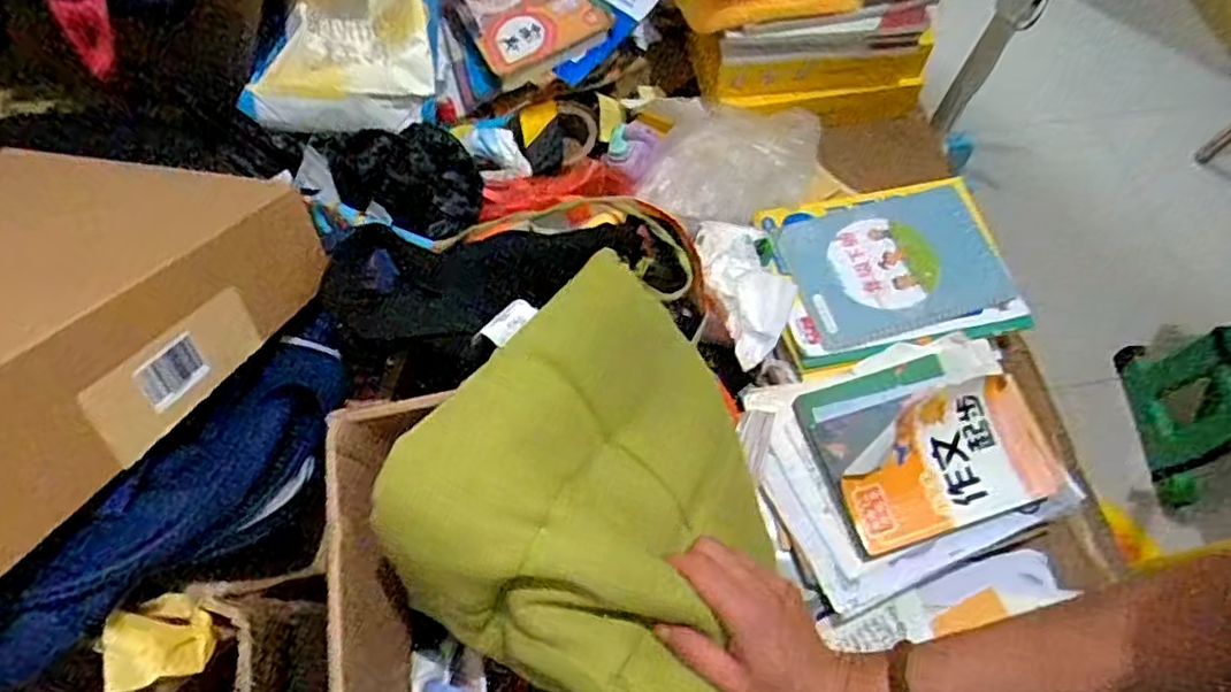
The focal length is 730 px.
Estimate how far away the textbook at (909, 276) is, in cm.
89.8
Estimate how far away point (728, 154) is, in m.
0.890
